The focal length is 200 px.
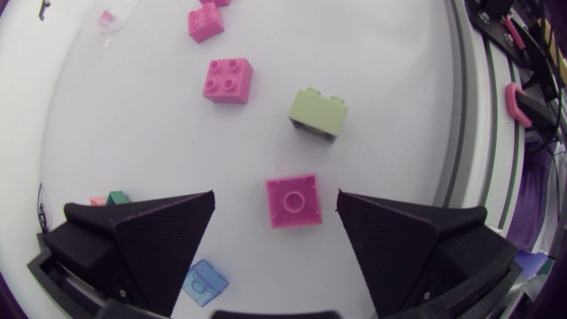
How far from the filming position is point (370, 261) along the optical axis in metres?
0.067

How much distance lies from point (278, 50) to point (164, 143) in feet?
0.439

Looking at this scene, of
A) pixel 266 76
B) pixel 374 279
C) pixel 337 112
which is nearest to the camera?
pixel 374 279

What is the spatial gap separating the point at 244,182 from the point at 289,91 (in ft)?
0.255

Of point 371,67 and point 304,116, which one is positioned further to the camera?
point 371,67

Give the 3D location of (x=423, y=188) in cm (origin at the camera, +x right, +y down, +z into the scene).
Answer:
(11.2, 3.3, 12.0)

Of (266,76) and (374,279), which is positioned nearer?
(374,279)

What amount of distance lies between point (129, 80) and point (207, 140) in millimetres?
155

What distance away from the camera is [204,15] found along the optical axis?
154 mm

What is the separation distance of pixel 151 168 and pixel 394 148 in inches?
8.50

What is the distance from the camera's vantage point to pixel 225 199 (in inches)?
5.95

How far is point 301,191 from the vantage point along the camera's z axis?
12.4 centimetres

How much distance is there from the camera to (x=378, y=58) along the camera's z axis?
0.452 ft

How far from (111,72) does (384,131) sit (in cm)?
35.3

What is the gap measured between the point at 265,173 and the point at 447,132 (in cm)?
15.4

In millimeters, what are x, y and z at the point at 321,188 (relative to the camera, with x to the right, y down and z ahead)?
(33, 31, 137)

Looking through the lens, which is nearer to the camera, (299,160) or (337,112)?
(337,112)

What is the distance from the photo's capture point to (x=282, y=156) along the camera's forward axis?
146mm

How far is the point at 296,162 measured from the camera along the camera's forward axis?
0.470 feet

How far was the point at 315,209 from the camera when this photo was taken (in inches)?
4.74

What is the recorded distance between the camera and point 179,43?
183mm

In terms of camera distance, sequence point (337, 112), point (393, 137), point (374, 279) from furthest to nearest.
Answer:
1. point (393, 137)
2. point (337, 112)
3. point (374, 279)

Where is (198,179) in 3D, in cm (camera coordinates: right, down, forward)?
(-6.5, 2.9, 15.8)
